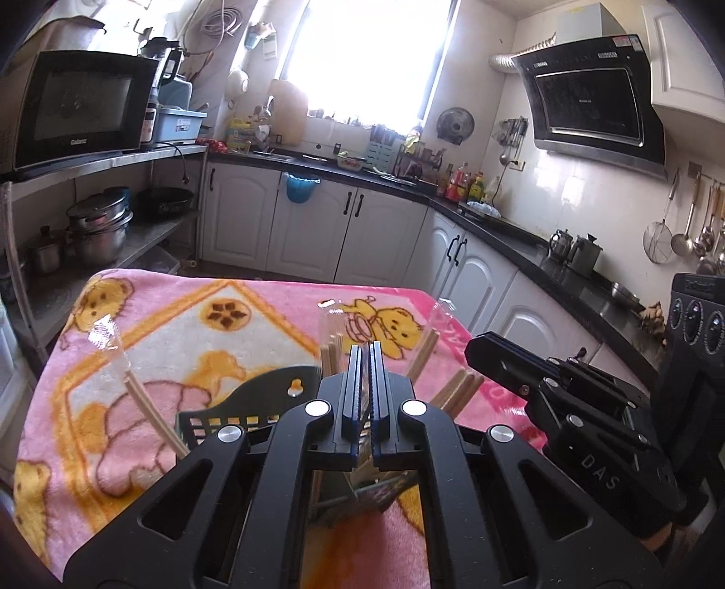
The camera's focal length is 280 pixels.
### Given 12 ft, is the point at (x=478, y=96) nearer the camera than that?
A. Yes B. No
A.

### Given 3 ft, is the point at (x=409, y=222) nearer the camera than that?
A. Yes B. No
B.

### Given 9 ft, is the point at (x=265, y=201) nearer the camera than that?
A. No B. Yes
B.

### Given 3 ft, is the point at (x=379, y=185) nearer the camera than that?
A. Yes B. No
B.

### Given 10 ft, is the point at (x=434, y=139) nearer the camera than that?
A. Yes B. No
A.

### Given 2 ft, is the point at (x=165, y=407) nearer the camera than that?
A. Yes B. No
A.

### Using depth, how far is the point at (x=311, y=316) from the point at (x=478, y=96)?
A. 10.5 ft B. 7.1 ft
B.

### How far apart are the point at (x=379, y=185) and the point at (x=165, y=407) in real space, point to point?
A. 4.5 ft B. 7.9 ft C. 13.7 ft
A.

